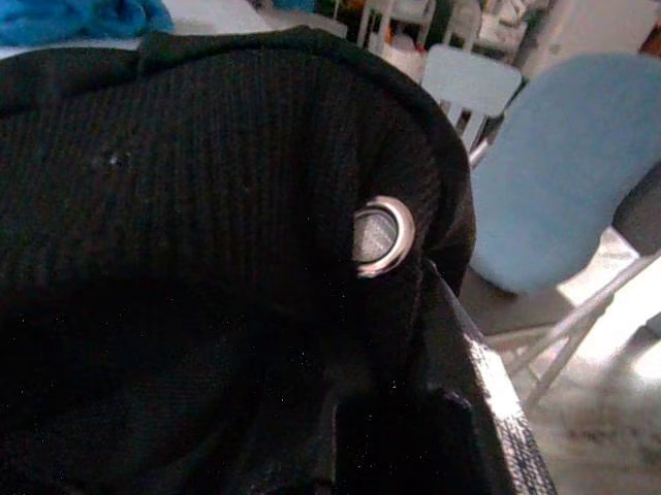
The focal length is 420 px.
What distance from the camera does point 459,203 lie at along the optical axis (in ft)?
0.247

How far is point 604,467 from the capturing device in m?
1.013

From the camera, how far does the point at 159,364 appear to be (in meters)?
0.074

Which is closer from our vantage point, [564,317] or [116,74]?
[116,74]

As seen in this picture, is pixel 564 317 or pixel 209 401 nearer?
pixel 209 401

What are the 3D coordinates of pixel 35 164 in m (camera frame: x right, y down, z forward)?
(-0.044, -0.012, 0.062)

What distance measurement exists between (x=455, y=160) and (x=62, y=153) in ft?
0.205

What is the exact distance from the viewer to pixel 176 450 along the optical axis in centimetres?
7.4

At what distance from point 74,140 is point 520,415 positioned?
76 millimetres

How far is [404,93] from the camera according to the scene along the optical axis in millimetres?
68

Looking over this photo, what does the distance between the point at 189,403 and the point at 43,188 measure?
0.137 feet

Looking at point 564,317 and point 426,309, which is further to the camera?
point 564,317

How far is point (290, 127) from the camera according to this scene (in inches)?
2.45

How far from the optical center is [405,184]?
0.223ft

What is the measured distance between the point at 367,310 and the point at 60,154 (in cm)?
5.1

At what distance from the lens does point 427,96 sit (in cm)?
6.9

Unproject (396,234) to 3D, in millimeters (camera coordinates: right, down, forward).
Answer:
(10, -1, 64)

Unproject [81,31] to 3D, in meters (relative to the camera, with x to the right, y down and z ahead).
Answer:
(-0.241, -0.204, 0.404)

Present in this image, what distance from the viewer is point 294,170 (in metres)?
0.063

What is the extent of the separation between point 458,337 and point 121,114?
0.060 metres
